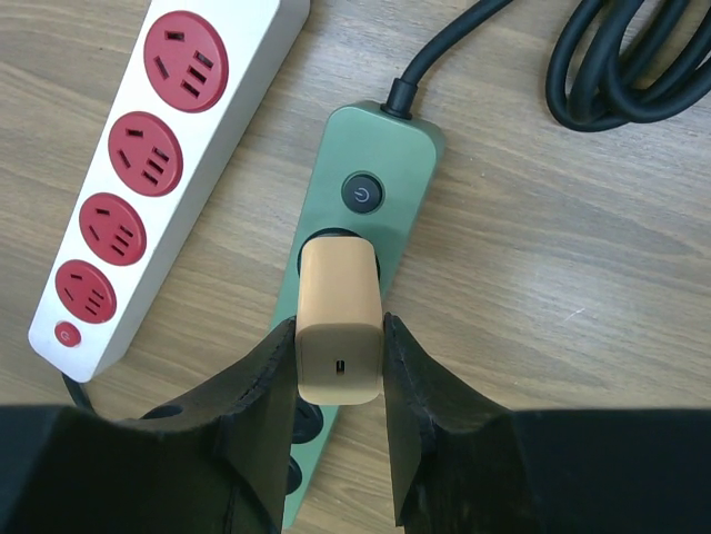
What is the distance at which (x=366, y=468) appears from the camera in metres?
0.268

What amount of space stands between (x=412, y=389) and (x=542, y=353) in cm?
14.8

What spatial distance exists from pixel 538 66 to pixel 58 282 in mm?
252

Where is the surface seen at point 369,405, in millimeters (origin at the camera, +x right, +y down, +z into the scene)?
(7, 77, 249)

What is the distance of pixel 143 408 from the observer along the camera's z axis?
0.983 ft

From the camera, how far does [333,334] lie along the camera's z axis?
0.127 metres

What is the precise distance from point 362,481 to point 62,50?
0.289 metres

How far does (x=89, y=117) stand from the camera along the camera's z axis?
22.5cm

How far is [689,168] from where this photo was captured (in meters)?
0.167

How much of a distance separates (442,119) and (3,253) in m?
0.282

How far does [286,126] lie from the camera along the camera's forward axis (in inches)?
7.90

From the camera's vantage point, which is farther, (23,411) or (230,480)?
(230,480)

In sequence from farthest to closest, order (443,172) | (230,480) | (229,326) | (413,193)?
(229,326) → (443,172) → (413,193) → (230,480)

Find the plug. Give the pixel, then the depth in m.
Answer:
(340, 295), 0.135 m

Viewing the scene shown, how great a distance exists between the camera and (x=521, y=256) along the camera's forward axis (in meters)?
0.196

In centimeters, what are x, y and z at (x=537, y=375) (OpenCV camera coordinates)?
(8.9, 5.2, 21.6)

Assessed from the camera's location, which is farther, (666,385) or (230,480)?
(666,385)

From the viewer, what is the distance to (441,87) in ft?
0.585
